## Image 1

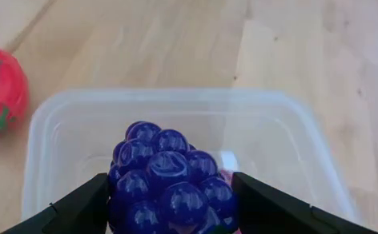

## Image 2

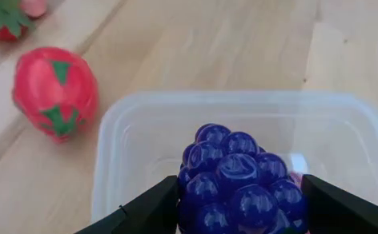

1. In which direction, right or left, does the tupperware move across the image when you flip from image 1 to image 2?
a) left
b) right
b
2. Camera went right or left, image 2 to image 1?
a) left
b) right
b
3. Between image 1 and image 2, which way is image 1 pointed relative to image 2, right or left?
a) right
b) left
a
